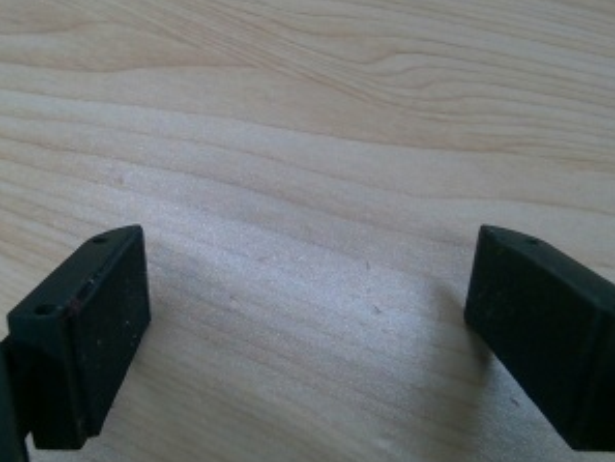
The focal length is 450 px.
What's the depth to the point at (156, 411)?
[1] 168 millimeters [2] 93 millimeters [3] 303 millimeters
2

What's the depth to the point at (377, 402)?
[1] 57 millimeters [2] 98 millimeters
2

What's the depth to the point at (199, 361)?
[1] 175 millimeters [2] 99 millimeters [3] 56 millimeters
2

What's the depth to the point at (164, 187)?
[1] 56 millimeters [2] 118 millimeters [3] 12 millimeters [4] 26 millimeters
2

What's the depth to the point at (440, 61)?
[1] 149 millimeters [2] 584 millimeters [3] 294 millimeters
1

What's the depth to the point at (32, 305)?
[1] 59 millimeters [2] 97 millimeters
1

